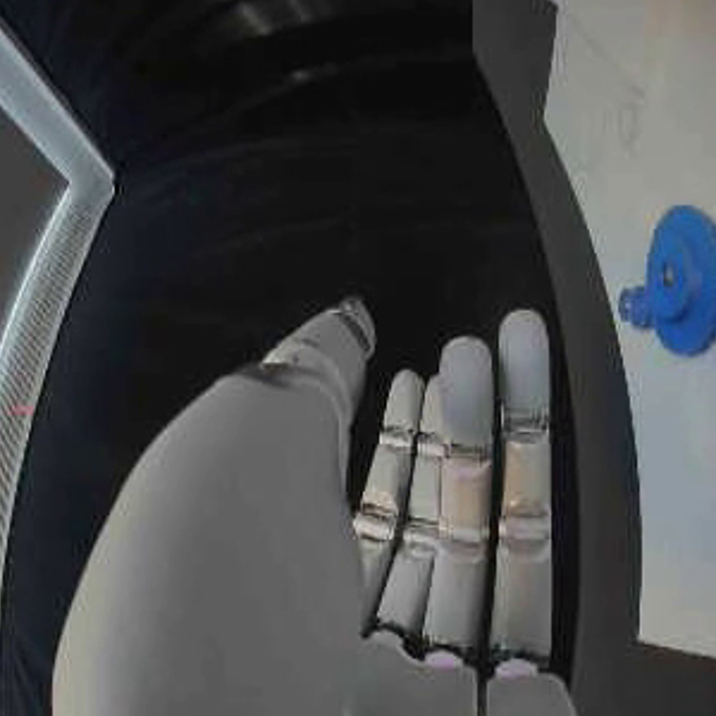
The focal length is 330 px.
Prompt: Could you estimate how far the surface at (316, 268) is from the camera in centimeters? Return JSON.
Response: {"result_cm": 77.9}

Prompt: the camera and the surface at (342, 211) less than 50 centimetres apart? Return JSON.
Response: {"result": false}

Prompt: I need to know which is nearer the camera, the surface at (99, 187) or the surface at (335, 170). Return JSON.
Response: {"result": "surface at (335, 170)"}

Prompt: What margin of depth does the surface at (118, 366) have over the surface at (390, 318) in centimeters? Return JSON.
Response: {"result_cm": 15.0}

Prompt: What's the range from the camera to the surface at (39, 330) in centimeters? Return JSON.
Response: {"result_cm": 97.9}

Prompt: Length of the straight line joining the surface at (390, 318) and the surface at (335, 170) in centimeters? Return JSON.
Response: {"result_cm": 43.2}

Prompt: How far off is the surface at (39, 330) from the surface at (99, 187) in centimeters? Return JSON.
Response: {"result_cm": 64.6}

